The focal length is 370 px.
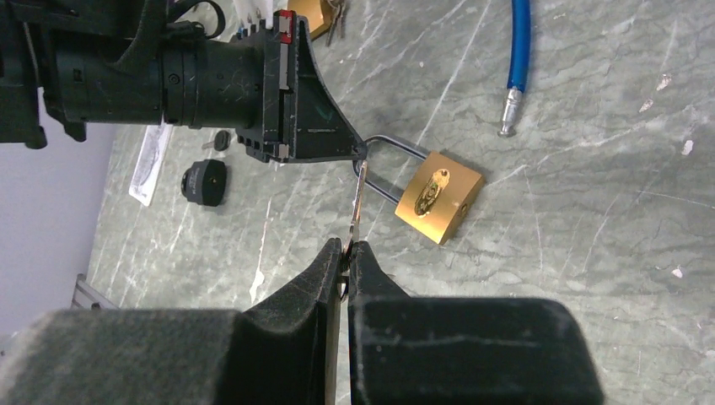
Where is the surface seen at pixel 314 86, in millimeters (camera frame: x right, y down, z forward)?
(-36, -84, 270)

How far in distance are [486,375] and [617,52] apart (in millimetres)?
263

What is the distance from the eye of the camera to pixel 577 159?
0.23 m

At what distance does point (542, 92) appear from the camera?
24.5 centimetres

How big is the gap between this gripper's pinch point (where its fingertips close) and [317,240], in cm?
20.4

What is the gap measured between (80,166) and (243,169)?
1.531ft

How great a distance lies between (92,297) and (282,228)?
514mm

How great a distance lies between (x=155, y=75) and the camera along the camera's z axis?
206 mm

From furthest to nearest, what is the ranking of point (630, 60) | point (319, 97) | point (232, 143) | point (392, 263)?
point (232, 143)
point (392, 263)
point (319, 97)
point (630, 60)

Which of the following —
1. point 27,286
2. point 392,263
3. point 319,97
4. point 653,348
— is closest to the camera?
point 653,348

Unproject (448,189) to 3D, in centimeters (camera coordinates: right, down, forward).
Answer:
(5.9, -0.8, 25.8)

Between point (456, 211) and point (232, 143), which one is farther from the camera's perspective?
point (232, 143)

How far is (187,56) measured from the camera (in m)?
0.21

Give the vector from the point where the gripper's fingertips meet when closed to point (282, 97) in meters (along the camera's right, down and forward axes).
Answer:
(-0.050, -0.089, 0.099)

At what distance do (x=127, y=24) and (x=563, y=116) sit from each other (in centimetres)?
25.5

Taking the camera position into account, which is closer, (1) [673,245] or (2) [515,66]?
(1) [673,245]

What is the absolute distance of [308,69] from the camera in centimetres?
26.1

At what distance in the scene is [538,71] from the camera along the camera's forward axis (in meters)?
0.25

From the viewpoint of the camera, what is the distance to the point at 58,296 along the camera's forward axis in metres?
0.69

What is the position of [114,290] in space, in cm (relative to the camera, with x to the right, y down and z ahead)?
(-42.2, 15.1, 61.1)

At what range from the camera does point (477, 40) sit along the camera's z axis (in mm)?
279

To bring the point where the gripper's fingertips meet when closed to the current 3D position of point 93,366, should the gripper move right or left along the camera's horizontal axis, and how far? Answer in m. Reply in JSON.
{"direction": "left", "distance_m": 0.017}

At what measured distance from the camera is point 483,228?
0.26 metres

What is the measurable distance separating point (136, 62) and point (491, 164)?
0.747 feet

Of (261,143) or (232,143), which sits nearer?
(261,143)

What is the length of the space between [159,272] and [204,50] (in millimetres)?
411

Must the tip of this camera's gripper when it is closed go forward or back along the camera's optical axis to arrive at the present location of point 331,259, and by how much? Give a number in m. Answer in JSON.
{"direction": "back", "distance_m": 0.034}
